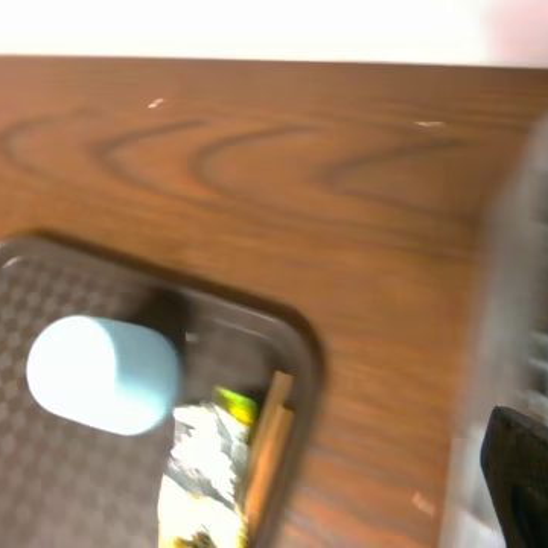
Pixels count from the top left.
I'm teleoperating. How do I nudge the gripper in its own frame to get to the black tray at column 69, row 478?
A. 11.5 cm to the left, 20.5 cm up, 18.2 cm forward
B. 11.5 cm to the right, 20.5 cm down, 18.2 cm forward
C. 11.5 cm to the right, 20.5 cm up, 18.2 cm forward
D. 11.5 cm to the left, 20.5 cm down, 18.2 cm forward
-> D.
